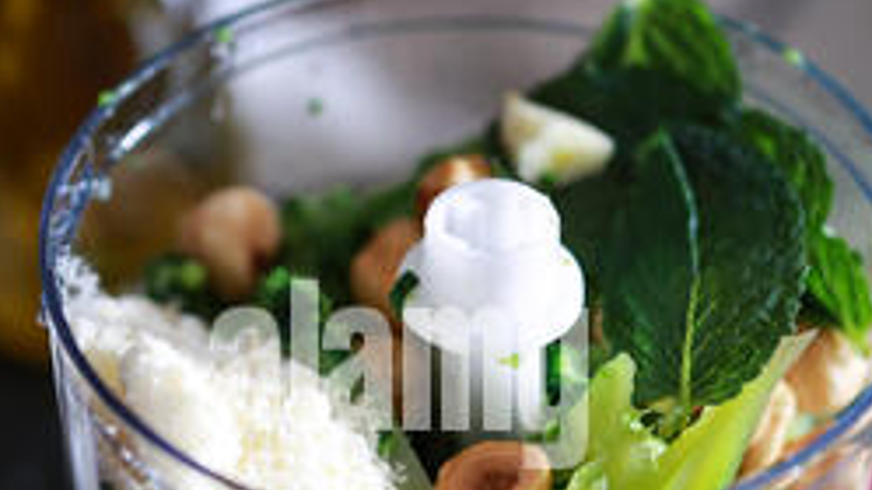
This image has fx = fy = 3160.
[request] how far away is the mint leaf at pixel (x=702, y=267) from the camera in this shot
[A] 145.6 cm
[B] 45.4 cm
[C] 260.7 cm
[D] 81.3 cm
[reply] [B] 45.4 cm
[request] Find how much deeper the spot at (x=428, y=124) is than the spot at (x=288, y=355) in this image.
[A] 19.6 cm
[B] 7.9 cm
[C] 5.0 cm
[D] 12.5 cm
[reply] [B] 7.9 cm
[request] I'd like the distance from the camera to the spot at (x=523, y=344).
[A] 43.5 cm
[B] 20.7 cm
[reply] [A] 43.5 cm
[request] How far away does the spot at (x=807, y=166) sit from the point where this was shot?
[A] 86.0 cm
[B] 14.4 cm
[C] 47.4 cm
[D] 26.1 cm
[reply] [C] 47.4 cm
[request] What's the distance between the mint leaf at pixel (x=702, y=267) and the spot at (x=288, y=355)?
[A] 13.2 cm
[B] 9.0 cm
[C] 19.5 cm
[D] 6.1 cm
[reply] [D] 6.1 cm
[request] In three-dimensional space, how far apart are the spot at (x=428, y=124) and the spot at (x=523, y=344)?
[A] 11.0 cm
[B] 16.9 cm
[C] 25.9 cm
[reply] [A] 11.0 cm
